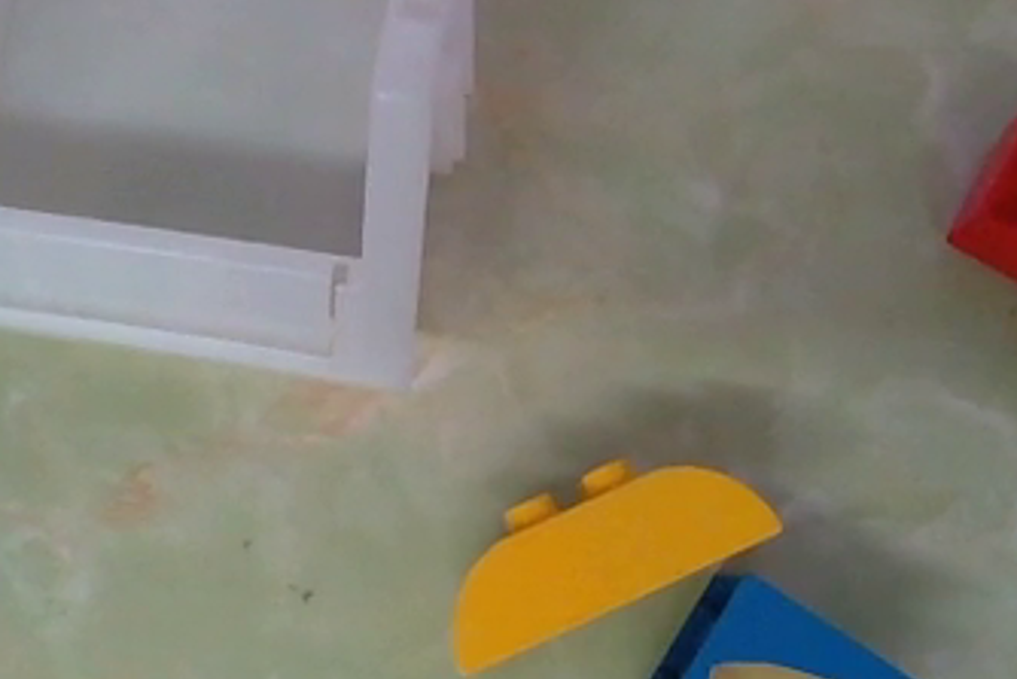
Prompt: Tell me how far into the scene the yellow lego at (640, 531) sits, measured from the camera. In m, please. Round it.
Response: Maybe 0.21m.

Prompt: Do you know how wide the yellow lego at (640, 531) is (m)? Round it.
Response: It's about 0.02m across.

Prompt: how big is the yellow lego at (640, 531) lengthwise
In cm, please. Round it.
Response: It's 5cm long.

